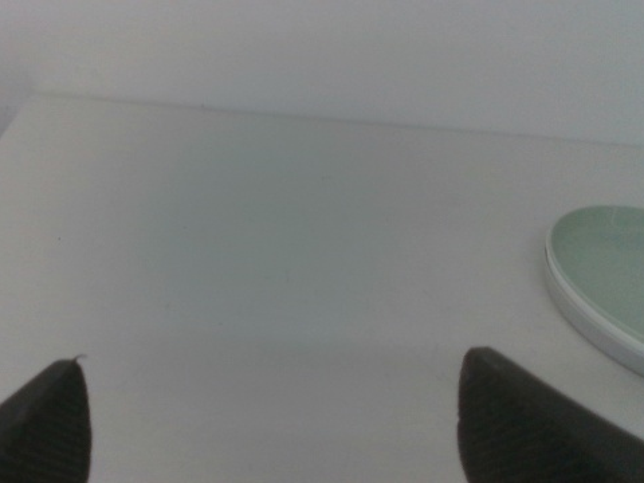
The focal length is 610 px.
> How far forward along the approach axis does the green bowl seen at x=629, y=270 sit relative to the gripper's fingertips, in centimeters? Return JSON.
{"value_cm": 31.6}
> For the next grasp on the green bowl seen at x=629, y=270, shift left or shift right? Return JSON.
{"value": "right"}
